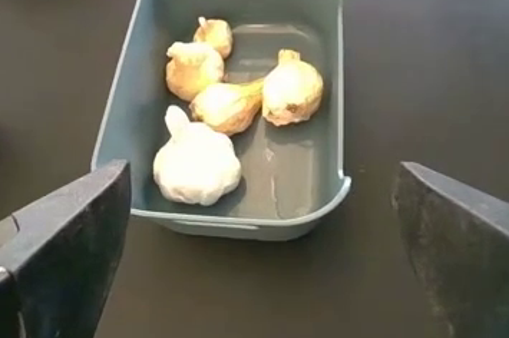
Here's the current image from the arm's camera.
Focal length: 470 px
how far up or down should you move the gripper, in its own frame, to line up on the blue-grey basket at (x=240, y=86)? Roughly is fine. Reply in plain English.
In the gripper's own frame, the vertical correction needed to align with the blue-grey basket at (x=240, y=86) is 5 centimeters down.
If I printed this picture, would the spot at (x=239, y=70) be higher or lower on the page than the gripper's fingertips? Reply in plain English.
The spot at (x=239, y=70) is higher in the picture.
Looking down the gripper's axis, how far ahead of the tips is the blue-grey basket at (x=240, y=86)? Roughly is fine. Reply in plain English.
The forward offset of the blue-grey basket at (x=240, y=86) from the gripper's fingertips along the approach axis is 22 centimeters.
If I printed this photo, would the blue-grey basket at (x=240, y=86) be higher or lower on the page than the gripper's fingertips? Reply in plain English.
In the photo, the blue-grey basket at (x=240, y=86) appears higher than the gripper's fingertips.
